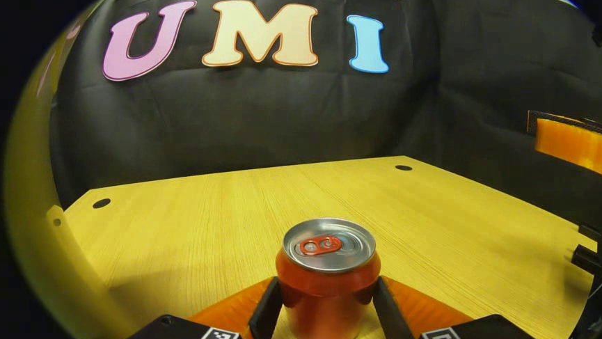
Can you tell how far the wooden desktop at (185, 231) is from the camera? Measure in millimeters. Roughly is fine. Return JSON. Answer: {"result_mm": 269}
Calculate the distance from the wooden desktop at (185, 231) to the surface at (392, 265). Measure in millimeters. Roughly is fine. Return JSON. Answer: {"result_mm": 271}
What depth does the camera see the orange pop can at (328, 294) at? Measure in millimeters. Roughly is fine. Return JSON. Answer: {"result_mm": 90}
